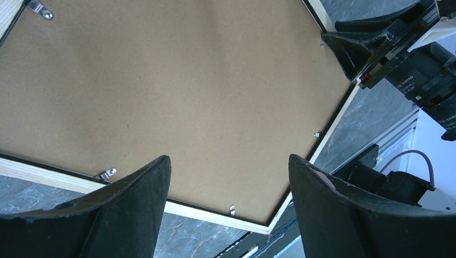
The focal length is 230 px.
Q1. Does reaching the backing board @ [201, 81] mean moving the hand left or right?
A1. Going by the photo, left.

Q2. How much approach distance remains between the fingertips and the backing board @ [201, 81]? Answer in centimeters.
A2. Still 13.7cm.

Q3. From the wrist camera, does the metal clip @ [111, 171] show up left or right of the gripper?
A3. The metal clip @ [111, 171]? left.

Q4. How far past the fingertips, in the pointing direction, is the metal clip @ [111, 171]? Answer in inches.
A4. 1.8in ahead.

